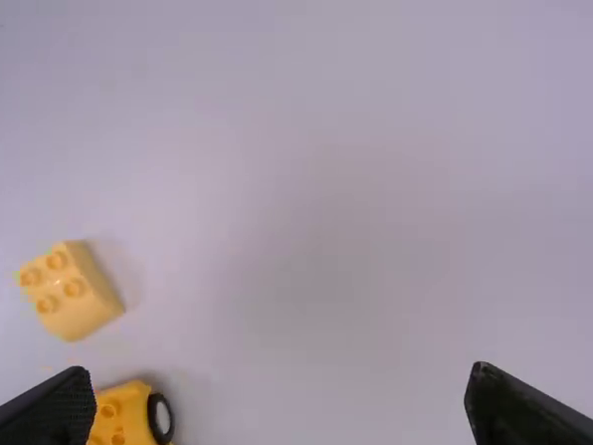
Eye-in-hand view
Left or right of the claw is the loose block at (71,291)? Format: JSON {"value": "left"}
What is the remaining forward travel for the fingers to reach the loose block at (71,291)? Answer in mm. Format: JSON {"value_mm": 95}
